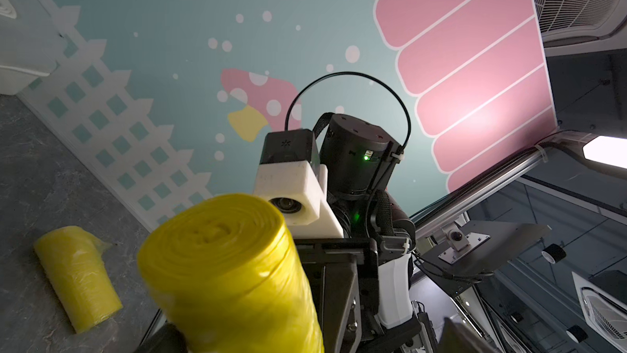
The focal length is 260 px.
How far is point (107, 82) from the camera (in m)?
0.51
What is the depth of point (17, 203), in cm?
35.4
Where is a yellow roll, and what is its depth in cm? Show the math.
Pixel: (68, 250)
Endpoints: (59, 228), (106, 318)
Span in the image = √((106 - 59)² + (318 - 228)²) = 102 px
Physical span ≈ 12.5 cm
Distance = focal length · physical span / span in the image = 260 · 12.5 / 102 = 31.9 cm
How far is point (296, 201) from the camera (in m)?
0.14
